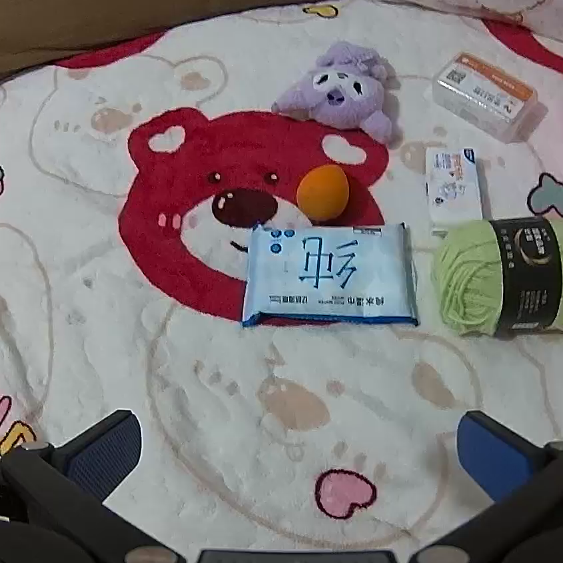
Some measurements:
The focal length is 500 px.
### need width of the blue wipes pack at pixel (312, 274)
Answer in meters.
Around 0.070 m across.

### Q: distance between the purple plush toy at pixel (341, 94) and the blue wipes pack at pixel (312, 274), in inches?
6.8 in

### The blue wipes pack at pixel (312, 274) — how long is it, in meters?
I'd guess 0.121 m.

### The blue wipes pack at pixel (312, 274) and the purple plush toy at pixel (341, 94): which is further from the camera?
the purple plush toy

